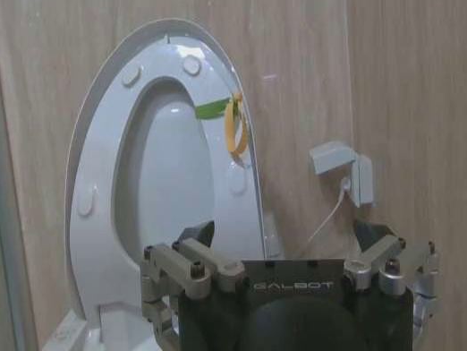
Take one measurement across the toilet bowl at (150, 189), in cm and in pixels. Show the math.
Actual size: about 38.0 cm
Edge pixels: (67, 179), (261, 203)
Apparent size = sqrt((261 - 67)^2 + (203 - 179)^2) = 195 px
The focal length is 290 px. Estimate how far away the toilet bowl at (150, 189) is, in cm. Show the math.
Depth = focal length * actual size / apparent size = 290 * 38.0 / 195 = 56.5 cm
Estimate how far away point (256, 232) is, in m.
0.546
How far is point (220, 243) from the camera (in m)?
0.550
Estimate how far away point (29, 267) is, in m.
0.926
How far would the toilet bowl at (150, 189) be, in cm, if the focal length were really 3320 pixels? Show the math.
Depth = focal length * actual size / apparent size = 3320 * 38.0 / 195 = 647.0 cm
